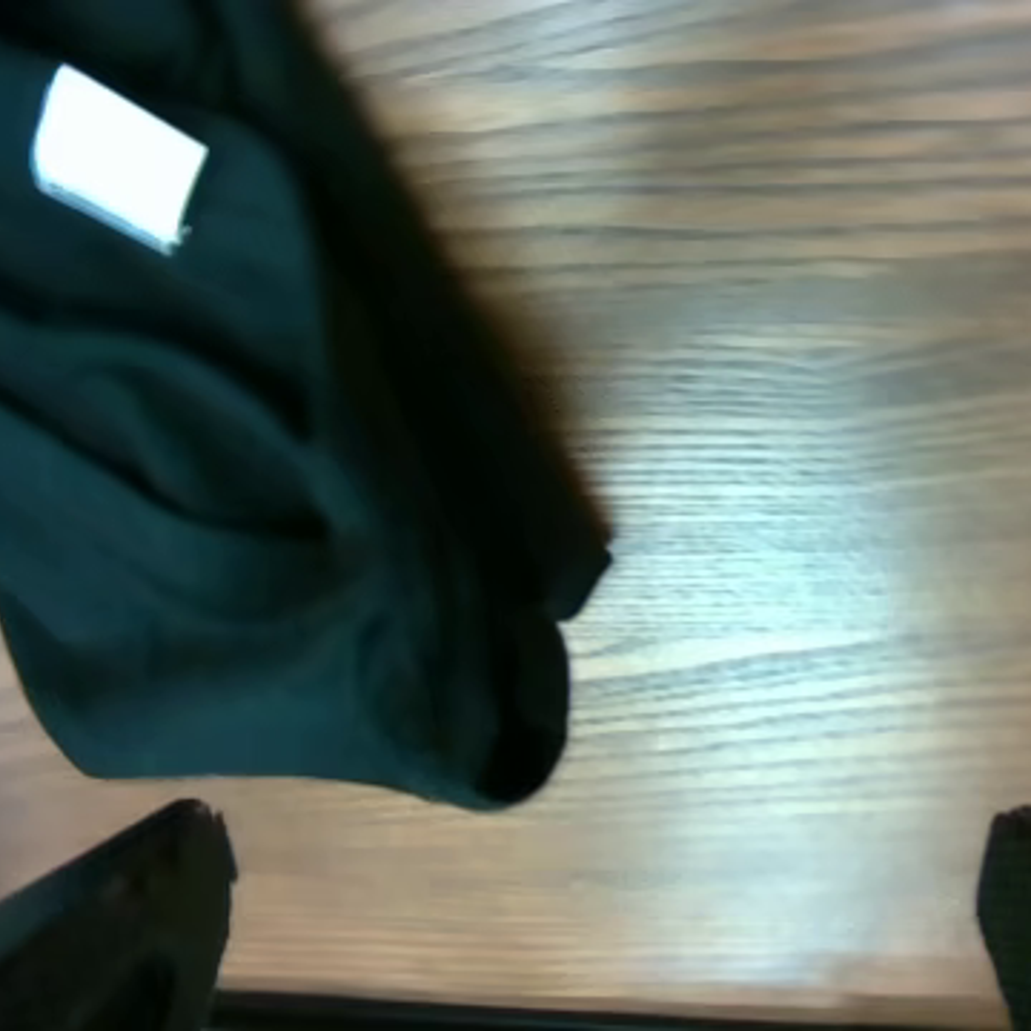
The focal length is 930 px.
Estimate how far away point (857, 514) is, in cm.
25.2
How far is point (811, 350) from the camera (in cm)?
22.9
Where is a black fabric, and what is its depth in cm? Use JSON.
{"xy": [221, 453], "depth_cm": 23.6}
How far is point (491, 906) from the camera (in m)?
0.370
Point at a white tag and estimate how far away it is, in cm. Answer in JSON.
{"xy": [118, 161], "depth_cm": 21.2}
